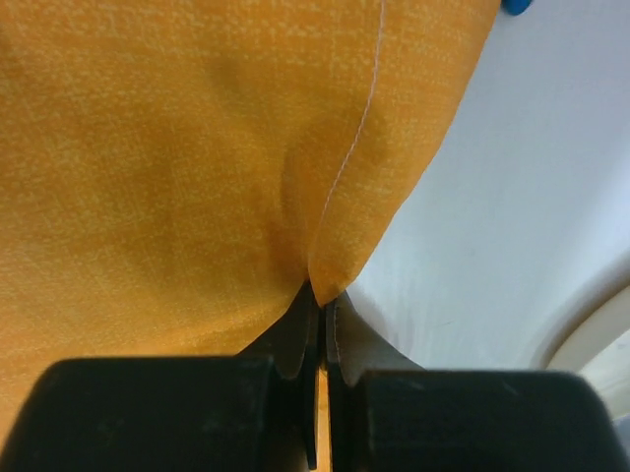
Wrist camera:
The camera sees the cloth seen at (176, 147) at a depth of 10 cm.
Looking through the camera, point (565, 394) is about 3 cm away.
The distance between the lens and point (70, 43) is 8 cm.
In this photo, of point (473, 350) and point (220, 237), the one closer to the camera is point (220, 237).
